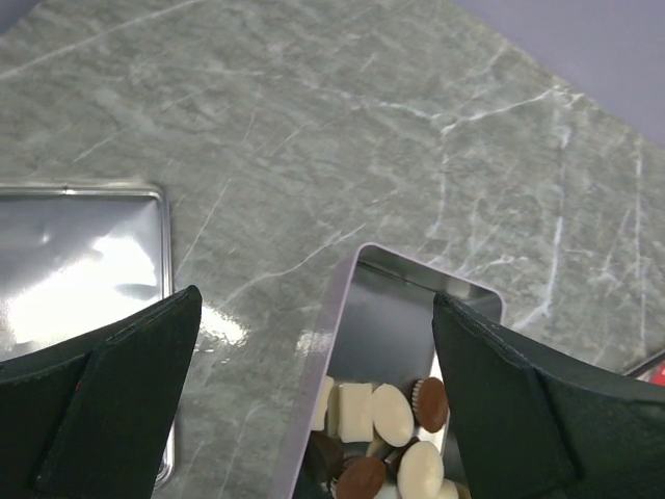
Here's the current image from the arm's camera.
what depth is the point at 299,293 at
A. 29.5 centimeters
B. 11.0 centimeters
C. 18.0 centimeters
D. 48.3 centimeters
A
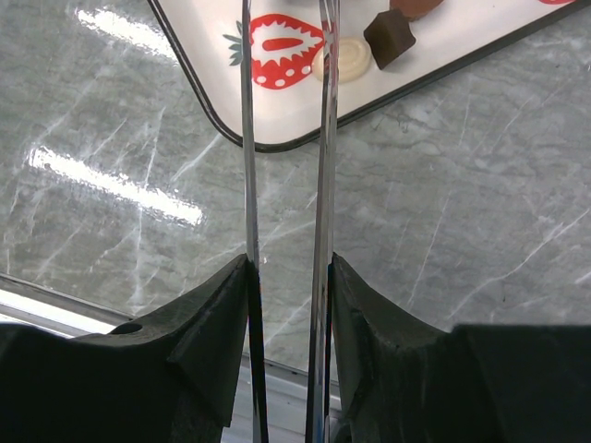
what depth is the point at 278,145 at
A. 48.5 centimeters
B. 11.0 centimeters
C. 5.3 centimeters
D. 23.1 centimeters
D
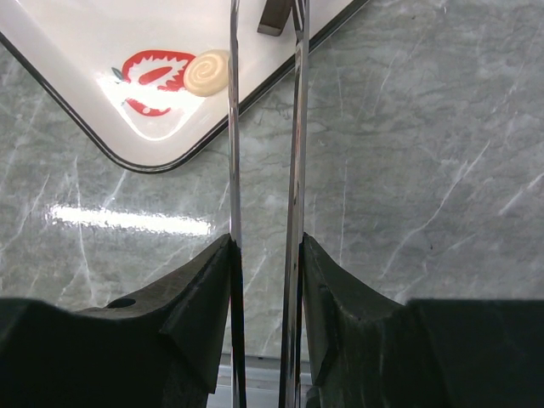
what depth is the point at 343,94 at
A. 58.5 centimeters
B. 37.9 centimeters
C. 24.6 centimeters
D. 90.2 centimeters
C
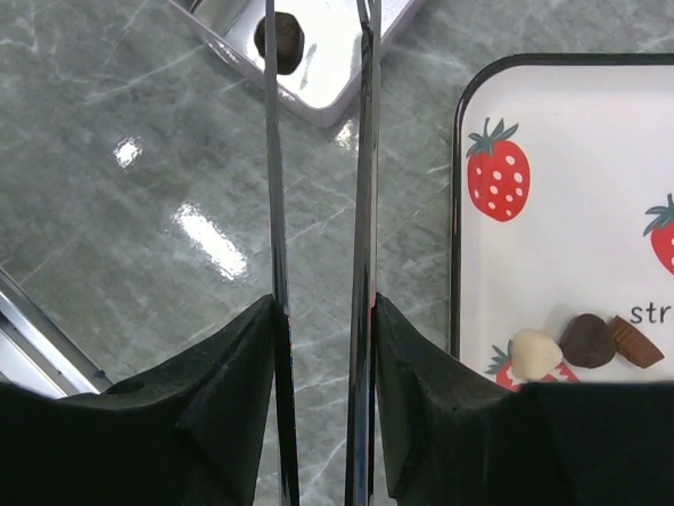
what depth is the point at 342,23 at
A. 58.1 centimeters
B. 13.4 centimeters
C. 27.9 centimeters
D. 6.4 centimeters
C
